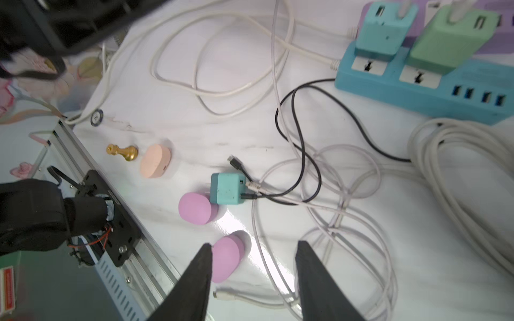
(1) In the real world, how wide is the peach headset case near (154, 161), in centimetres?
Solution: 4.3
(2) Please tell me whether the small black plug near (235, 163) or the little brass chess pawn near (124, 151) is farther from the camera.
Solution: little brass chess pawn
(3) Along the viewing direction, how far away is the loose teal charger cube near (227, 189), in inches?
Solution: 9.9
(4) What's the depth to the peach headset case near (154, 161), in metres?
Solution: 0.309
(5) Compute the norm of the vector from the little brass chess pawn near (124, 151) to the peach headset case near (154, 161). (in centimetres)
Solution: 8.5
